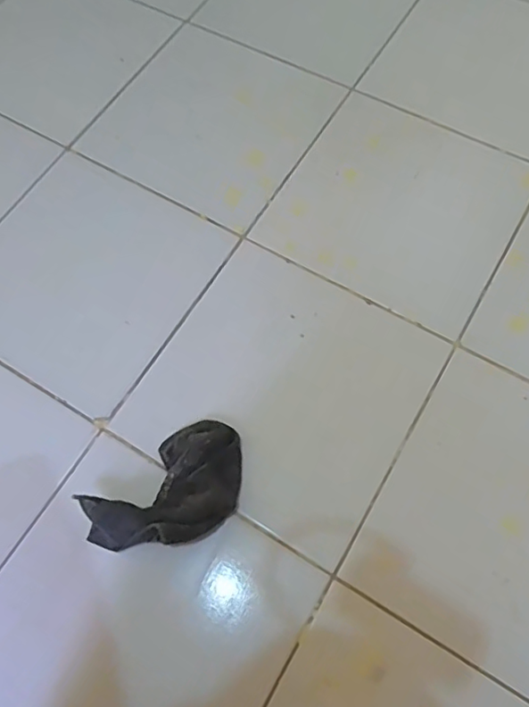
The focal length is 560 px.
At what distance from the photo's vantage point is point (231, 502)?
580 millimetres

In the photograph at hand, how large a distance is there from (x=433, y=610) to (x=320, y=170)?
1.789 ft

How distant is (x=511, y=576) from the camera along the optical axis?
0.567m

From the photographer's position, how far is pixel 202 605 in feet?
1.876

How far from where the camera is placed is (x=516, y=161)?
2.458 feet

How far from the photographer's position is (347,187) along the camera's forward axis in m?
0.742

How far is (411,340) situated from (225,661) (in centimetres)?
39.7

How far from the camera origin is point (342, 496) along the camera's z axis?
603 mm

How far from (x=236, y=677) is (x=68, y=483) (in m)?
0.264

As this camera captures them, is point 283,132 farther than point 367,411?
Yes

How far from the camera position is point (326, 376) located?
656 mm

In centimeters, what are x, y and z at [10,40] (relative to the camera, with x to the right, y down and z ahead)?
(-42.3, -52.0, 93.1)

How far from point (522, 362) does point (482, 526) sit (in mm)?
192

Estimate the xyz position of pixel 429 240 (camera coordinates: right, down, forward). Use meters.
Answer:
(0.209, -0.143, 0.711)

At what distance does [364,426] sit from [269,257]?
0.243 meters

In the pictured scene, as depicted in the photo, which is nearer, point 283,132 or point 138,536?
point 138,536

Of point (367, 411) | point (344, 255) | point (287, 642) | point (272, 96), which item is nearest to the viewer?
point (287, 642)

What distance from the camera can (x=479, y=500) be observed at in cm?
60.0

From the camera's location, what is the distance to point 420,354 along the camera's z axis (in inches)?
25.75

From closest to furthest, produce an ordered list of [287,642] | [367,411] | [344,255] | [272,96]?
1. [287,642]
2. [367,411]
3. [344,255]
4. [272,96]

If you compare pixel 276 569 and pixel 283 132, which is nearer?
pixel 276 569

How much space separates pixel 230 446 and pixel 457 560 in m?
0.260

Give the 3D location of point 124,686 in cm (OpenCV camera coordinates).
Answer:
(-13.6, 32.4, 54.6)
